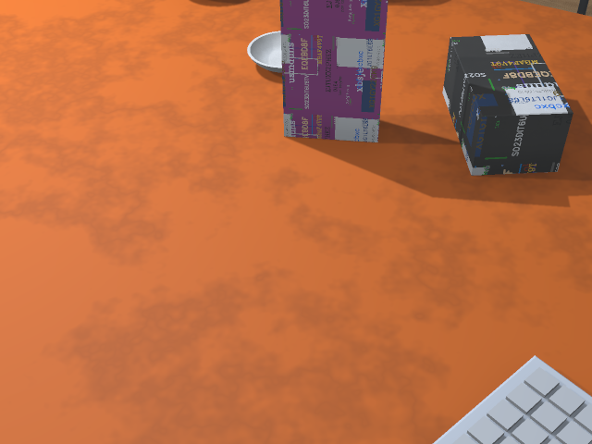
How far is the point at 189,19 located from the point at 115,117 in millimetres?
206

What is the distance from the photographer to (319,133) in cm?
72.6

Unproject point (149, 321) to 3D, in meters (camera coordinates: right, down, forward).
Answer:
(-0.108, 0.073, 0.568)

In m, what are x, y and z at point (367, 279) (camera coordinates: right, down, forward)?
(0.055, 0.045, 0.595)

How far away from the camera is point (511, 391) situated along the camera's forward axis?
1.630 ft

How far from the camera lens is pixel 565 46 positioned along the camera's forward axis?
0.851 metres

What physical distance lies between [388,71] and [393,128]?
0.336 feet

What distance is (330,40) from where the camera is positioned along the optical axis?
2.163 ft

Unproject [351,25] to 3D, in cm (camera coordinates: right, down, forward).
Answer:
(4.7, -16.5, 64.7)

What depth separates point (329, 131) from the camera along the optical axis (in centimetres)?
72.3

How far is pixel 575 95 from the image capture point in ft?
2.555

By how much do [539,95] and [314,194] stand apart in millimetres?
211

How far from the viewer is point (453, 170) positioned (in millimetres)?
693

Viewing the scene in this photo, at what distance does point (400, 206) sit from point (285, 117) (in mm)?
144

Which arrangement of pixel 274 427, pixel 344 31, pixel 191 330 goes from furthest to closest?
pixel 344 31 → pixel 191 330 → pixel 274 427

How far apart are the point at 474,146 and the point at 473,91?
0.158 feet

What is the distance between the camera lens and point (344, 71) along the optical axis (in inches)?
26.70

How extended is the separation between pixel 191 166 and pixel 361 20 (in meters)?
0.199

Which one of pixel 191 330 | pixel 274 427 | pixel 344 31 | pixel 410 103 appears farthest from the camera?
pixel 410 103

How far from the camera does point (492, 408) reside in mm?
488

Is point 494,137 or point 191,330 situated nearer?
point 191,330

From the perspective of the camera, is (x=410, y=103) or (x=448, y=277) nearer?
(x=448, y=277)
